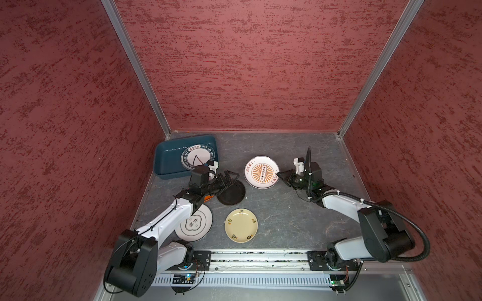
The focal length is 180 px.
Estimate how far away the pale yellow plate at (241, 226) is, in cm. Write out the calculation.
True span ≈ 15.4 cm
Endpoints: (241, 208), (241, 243)
Span in pixels = 243 - 208 = 35 px
Depth = focal length · true span / span in pixels = 180 · 15.4 / 35 = 79.2 cm
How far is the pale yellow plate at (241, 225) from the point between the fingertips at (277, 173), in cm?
29.5
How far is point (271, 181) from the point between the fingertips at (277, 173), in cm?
5.0
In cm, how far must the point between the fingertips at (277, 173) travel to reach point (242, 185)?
20.1
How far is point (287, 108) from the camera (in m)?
1.138
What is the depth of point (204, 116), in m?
1.187
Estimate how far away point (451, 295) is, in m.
0.600
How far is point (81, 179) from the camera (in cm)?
62.0
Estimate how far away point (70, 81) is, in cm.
58.2
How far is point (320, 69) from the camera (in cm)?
94.5
